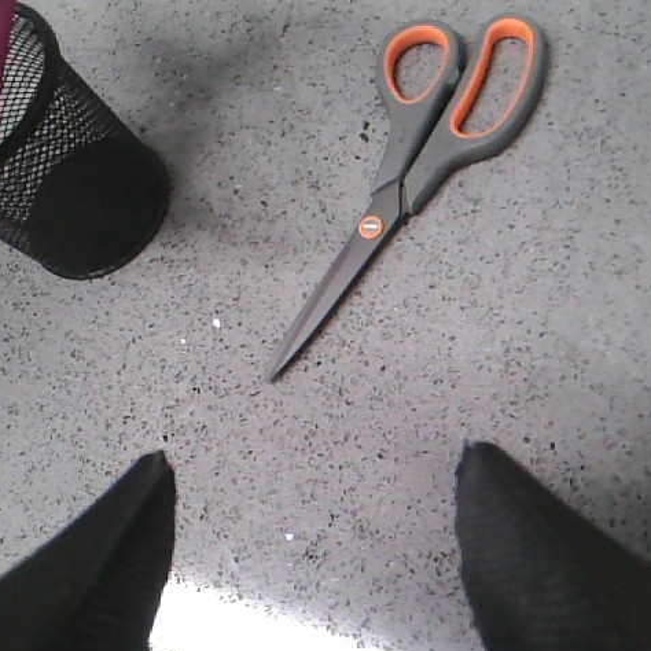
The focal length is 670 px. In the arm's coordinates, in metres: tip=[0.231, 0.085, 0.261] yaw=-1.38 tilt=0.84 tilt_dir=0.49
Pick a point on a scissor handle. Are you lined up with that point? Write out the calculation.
Scissor handle: pixel (449, 150)
Going straight down, the gripper lands at: (454, 559)
Offset right in the image ~ 0.019 m
Offset up in the image ~ 0.163 m
Image right, in the arm's axes = (cos(yaw), sin(yaw)) = (cos(-1.38), sin(-1.38)) = (0.190, -0.982)
Image up, in the arm's axes = (-sin(yaw), cos(yaw)) = (0.982, 0.190)
Move = offset right * image right + offset up * image up = 0.019 * (0.190, -0.982) + 0.163 * (0.982, 0.190) = (0.164, 0.012) m
New position = tip + move = (0.231, 0.085) + (0.164, 0.012) = (0.395, 0.097) m
Length of the move = sqrt(0.164**2 + 0.012**2) = 0.164 m
Lined up (within 0.02 m)? 0.164 >= 0.02, so no
